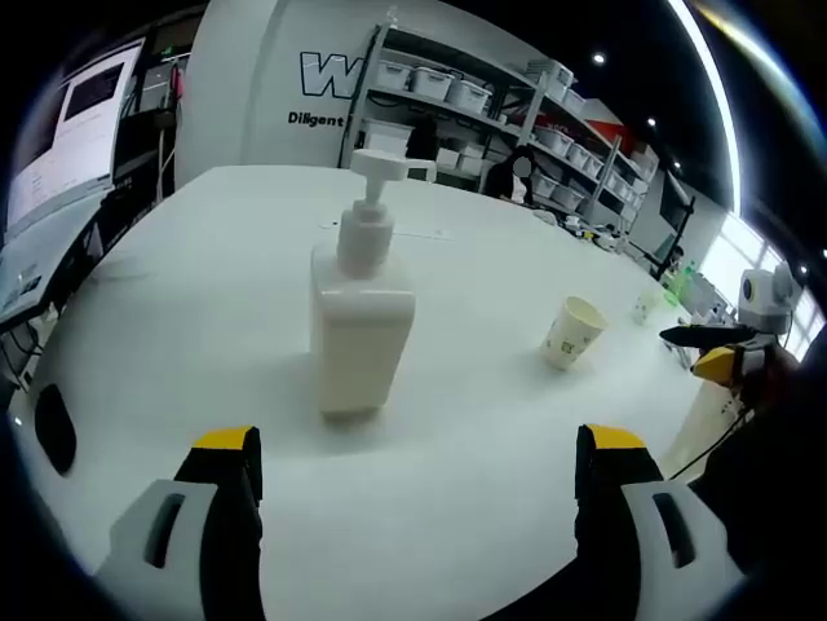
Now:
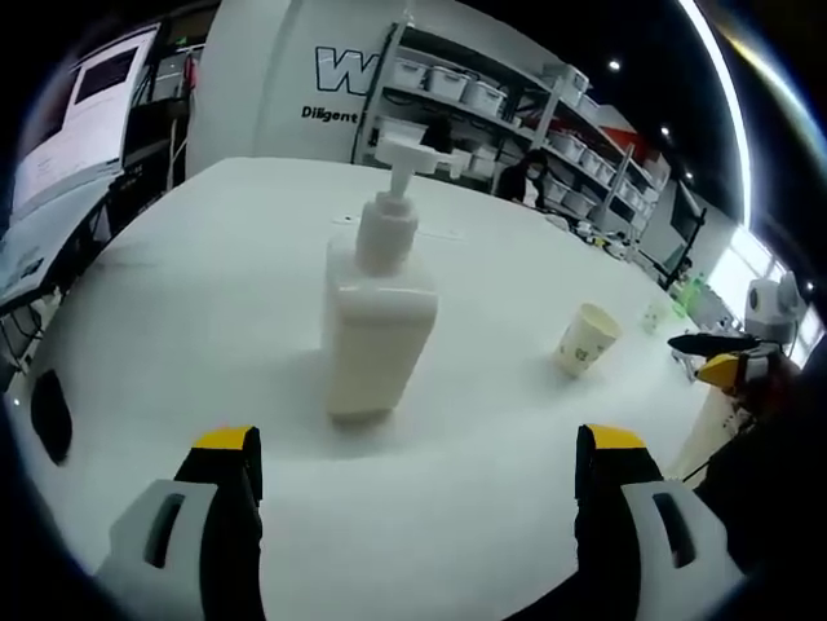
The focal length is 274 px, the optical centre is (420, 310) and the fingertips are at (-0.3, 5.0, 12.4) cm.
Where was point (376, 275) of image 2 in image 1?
[356, 278]
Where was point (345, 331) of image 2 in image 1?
[330, 333]
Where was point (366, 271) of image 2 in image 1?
[347, 274]
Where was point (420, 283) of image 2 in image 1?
[398, 285]
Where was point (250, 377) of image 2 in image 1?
[243, 381]
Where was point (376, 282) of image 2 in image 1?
[357, 285]
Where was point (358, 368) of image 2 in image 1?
[344, 367]
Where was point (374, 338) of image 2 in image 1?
[357, 338]
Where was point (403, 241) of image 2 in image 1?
[380, 245]
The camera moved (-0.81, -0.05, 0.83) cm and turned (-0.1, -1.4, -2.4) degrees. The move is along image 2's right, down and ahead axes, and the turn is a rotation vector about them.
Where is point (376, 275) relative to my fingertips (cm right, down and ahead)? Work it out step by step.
Same point in image 1: (356, 278)
Lens distortion: small
Corrected for the turn = (356, 278) rotated by (0.1, 1.4, 2.4) degrees = (364, 275)
Parallax in x = 364 - 376 = -12 px
Pixels from centre = 364 - 420 = -56 px
Depth = (focal length · move right - pixels from centre · move ahead) / parallax = (274 · (-0.81) - (-56) · 0.83) / (-12) = (-221.94 - (-46.48)) / (-12) = -175.46 / (-12) = 14.6 cm
Right of the camera = (x - centre x) · depth / focal length = (376 - 420) · 14.6 / 274 = -2.3 cm
Down from the camera = (y - centre y) · depth / focal length = (275 - 310) · 14.6 / 274 = -1.9 cm
From the fingertips = (right, down, depth) - fingertips = (-2.3, -1.9, 14.6) - (-0.3, 5.0, 12.4) = (-2.0, -6.9, 2.2) cm
Would the fingertips close on that exact spot? no
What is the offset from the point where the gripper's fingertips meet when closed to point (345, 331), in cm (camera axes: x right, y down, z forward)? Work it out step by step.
Same point in image 1: (330, 333)
Lens distortion: small
Corrected for the turn = (330, 333) rotated by (0.1, 1.4, 2.4) degrees = (337, 329)
Parallax in x = 337 - 345 = -8 px, too small to triangulate
Estimated depth ≈ 13.9 cm
Right of the camera = (x - centre x) · depth / focal length = (345 - 420) · 13.9 / 274 = -3.8 cm
Down from the camera = (y - centre y) · depth / focal length = (331 - 310) · 13.9 / 274 = 1.1 cm
From the fingertips = (right, down, depth) - fingertips = (-3.8, 1.1, 13.9) - (-0.3, 5.0, 12.4) = (-3.5, -3.9, 1.5) cm
Would the fingertips close on that exact spot? no
